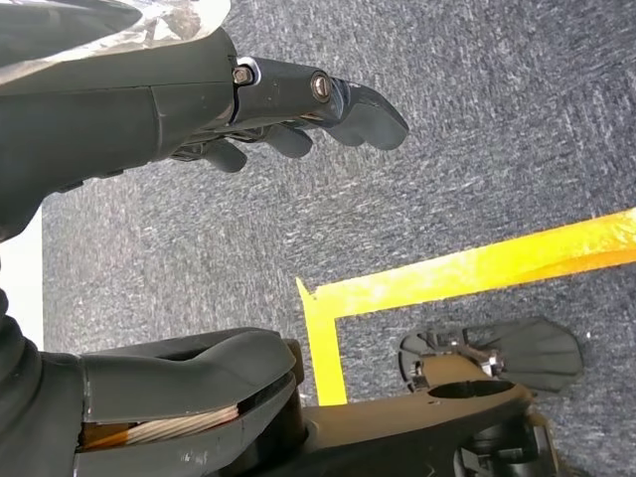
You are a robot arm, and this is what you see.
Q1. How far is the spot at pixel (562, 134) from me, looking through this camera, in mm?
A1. The spot at pixel (562, 134) sits about 551mm away.

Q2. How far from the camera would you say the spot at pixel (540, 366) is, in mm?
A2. Looks like 530mm.

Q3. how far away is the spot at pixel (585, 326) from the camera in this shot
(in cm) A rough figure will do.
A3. Approximately 52cm.

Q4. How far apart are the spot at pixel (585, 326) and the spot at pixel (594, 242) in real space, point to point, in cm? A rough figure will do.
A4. Roughly 10cm.

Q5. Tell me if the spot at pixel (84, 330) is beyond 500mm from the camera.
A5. yep

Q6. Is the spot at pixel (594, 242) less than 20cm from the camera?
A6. nope

